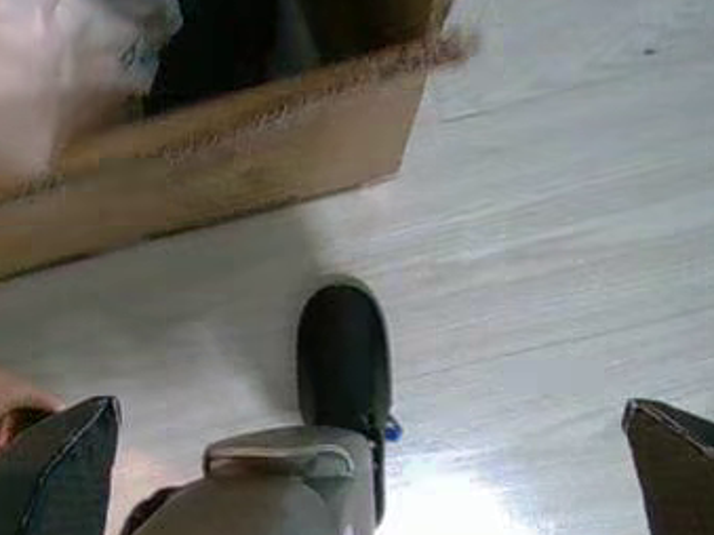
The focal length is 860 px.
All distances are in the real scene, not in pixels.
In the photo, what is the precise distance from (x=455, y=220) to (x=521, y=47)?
14.1 cm

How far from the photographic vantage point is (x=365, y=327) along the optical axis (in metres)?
0.622

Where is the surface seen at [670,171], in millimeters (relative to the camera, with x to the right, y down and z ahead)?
(236, -72, 663)

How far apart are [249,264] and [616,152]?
292mm

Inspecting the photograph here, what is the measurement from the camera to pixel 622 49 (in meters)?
0.670

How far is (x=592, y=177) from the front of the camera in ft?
2.174

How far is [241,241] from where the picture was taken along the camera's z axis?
662 mm

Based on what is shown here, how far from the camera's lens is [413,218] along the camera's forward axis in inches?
25.97

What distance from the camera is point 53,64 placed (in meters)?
0.293

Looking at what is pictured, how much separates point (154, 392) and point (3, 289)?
0.148 m

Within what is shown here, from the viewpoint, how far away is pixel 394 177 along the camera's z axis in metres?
0.662

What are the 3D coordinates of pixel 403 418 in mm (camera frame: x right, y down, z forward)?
(35, 115, 648)

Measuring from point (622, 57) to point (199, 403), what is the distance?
16.46 inches

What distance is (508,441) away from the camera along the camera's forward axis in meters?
0.646

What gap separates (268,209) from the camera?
0.658m

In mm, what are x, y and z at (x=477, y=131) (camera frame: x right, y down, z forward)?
(91, -103, 665)

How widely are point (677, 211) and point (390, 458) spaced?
0.285 meters

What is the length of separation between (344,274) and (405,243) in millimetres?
52
